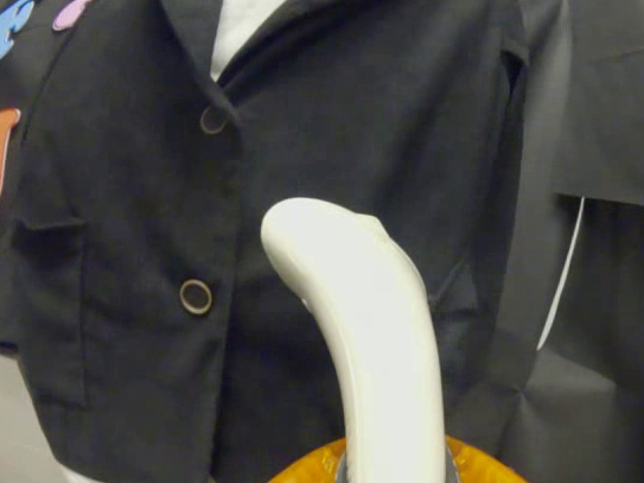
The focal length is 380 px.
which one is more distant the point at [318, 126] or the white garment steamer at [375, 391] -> The point at [318, 126]
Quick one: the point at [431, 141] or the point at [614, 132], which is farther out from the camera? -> The point at [614, 132]
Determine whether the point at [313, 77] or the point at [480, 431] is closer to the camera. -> The point at [313, 77]
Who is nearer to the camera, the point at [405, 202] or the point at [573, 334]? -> The point at [405, 202]
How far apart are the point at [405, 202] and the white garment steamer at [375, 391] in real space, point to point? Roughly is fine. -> 18 centimetres
